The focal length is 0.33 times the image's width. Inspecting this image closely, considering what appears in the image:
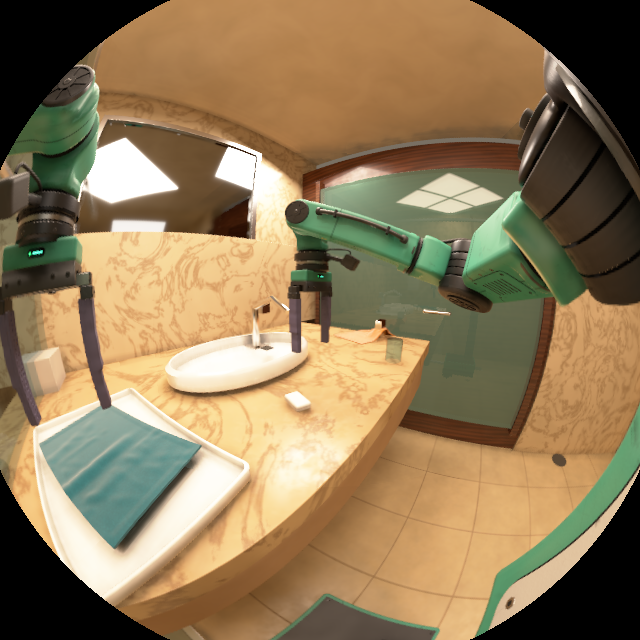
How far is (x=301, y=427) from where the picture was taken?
1.427 feet

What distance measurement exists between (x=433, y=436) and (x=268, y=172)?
2587 millimetres

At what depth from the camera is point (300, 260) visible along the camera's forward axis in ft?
1.241

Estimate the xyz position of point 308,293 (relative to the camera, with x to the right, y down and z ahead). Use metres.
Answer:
(-0.096, -0.221, 1.761)

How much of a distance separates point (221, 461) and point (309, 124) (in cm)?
206.7

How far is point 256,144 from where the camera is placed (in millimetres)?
1305

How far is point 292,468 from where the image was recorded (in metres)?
0.311

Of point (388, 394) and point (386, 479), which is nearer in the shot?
point (388, 394)

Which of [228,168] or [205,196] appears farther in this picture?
[228,168]

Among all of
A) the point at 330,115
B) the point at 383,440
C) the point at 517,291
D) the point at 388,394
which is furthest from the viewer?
the point at 330,115

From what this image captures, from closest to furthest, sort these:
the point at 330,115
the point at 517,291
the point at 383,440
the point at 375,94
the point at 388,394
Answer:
the point at 517,291
the point at 388,394
the point at 383,440
the point at 375,94
the point at 330,115

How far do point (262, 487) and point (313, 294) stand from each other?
5.352 feet

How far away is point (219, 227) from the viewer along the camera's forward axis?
1.216 metres

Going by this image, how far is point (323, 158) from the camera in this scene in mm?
1786

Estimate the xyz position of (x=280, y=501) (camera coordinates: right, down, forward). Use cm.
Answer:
(-6.0, 27.6, 23.7)

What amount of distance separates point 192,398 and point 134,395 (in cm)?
20.0

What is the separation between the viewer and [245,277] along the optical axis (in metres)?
1.248

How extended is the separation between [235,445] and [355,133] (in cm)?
215.3

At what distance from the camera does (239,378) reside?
56.9cm

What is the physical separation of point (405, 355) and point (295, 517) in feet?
2.671

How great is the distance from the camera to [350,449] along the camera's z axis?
362 millimetres

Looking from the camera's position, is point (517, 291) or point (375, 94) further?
point (375, 94)

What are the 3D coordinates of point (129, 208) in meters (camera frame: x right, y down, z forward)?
(-1.036, -0.606, 0.710)
